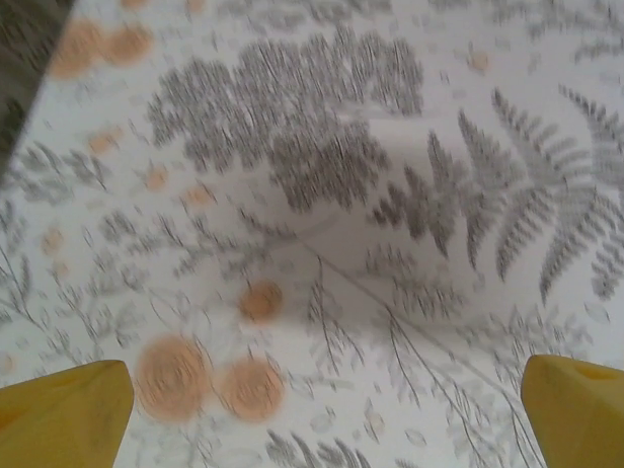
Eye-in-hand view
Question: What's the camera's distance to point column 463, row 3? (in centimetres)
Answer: Looks like 20.7 cm.

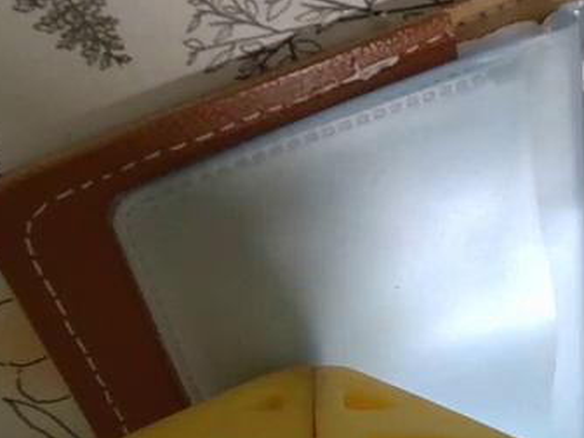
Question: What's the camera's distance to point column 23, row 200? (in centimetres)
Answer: Looks like 7.2 cm.

